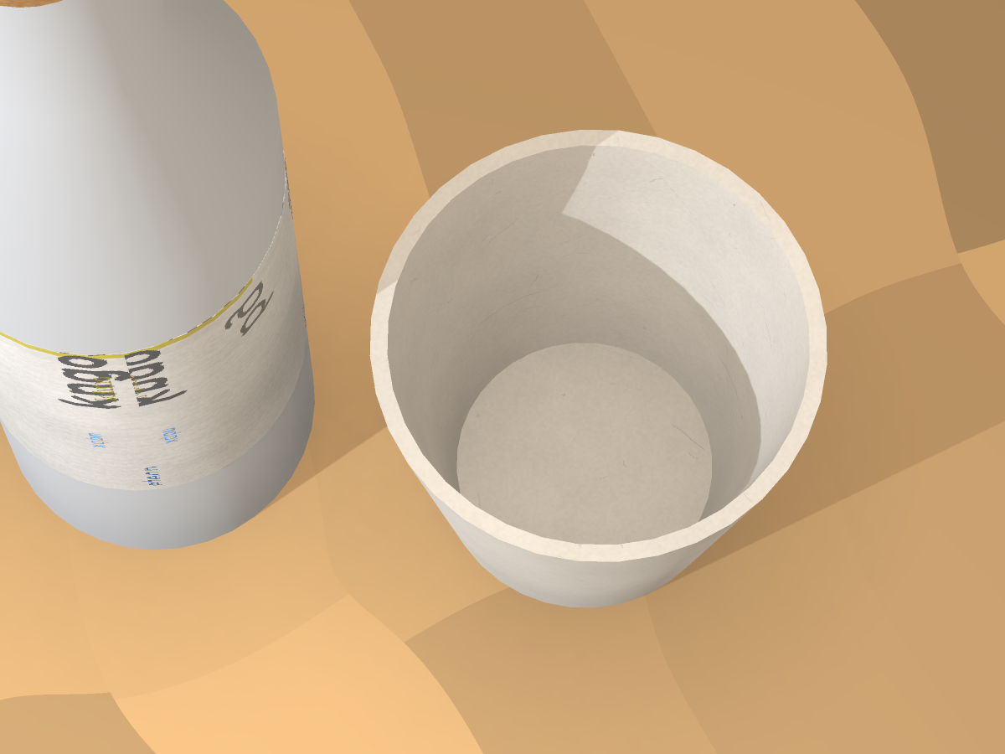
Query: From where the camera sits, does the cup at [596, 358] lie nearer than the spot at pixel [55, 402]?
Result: No
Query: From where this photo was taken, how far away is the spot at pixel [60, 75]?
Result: 47.3 centimeters
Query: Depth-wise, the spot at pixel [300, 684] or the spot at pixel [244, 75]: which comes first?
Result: The spot at pixel [244, 75]
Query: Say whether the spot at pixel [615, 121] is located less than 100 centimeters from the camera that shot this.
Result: Yes
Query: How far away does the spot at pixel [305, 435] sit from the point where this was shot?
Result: 65.1 centimeters
